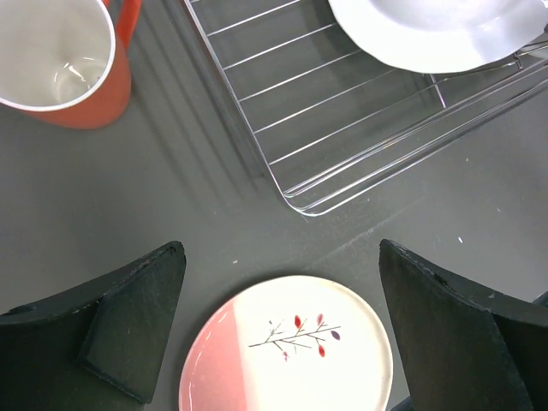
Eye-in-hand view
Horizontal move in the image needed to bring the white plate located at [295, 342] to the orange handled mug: left.
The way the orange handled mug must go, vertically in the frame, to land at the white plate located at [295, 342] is down.
